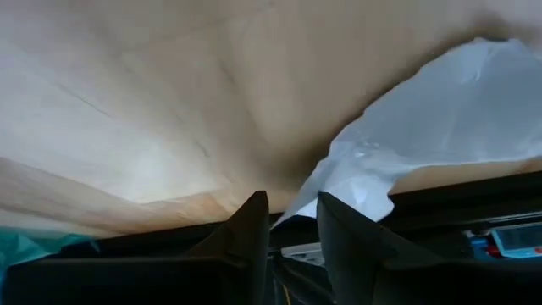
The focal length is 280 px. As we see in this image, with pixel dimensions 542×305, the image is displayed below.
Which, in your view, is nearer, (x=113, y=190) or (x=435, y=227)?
(x=113, y=190)

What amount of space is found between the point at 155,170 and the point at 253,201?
0.04 metres

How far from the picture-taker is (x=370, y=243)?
0.209 ft

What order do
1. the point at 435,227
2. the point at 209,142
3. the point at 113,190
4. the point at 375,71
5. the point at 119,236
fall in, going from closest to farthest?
the point at 375,71 → the point at 209,142 → the point at 113,190 → the point at 435,227 → the point at 119,236

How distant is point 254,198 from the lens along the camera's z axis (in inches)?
3.60

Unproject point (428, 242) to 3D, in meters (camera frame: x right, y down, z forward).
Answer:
(0.080, 0.045, 0.141)

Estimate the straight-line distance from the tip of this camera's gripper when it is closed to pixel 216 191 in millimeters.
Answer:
38

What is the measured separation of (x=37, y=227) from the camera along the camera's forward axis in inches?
5.83

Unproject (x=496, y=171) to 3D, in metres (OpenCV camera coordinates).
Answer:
(0.112, 0.008, 0.136)

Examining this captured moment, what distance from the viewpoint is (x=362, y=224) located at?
0.07 metres

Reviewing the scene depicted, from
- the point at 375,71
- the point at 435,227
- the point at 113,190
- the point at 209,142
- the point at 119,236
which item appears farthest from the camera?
the point at 119,236

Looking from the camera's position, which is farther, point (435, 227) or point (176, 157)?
point (435, 227)

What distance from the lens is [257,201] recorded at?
91mm

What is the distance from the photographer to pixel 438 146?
0.10m

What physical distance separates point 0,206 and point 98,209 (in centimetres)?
3.5

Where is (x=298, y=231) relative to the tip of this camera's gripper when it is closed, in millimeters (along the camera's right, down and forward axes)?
(5, 26, 52)

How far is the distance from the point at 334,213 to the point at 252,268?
0.109 feet

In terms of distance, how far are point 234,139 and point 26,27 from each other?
0.05 m

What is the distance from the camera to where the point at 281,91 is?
0.221 ft

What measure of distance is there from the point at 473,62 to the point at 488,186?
0.11 m

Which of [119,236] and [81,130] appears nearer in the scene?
[81,130]

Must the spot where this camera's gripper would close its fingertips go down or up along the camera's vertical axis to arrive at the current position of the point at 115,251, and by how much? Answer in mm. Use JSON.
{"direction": "down", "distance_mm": 48}

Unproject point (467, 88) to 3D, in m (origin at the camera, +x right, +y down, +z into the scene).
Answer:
(0.053, -0.018, 0.074)

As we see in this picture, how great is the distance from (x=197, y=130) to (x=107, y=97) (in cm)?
2.4

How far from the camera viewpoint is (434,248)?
0.14 m

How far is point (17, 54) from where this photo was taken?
50 mm

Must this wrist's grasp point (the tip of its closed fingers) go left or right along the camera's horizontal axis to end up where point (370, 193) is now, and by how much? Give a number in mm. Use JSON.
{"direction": "right", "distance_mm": 36}
